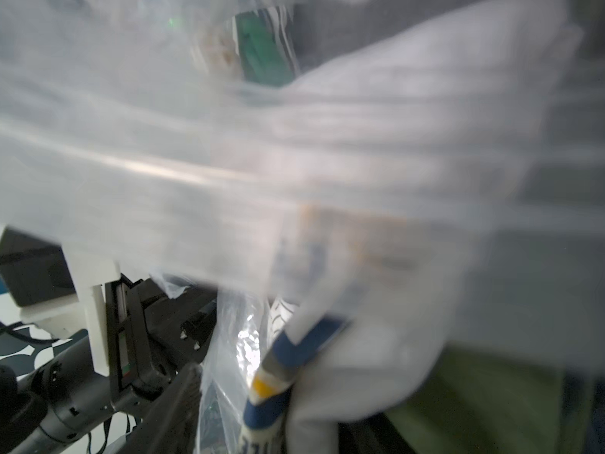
So how far away from us is the surface at (118, 329) in this picture in millimeters? Just the number.
Answer:
154
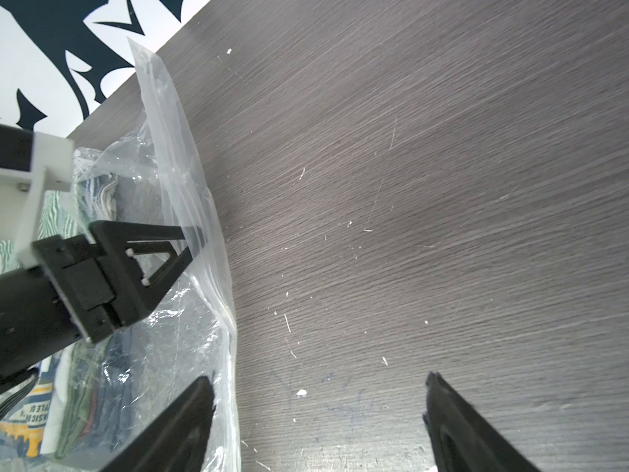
So how far away from us is the surface at (514, 340) in this picture in millimeters? Just the number.
Answer:
162
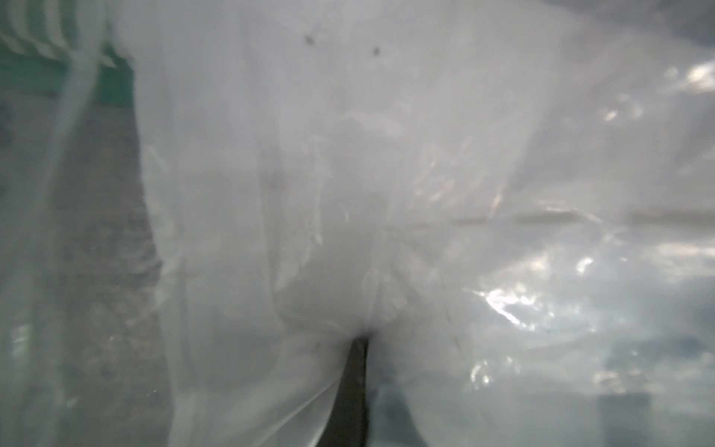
So how far away from us is the surface at (377, 380) in this picture in millimeters? Just the number.
Answer:
104
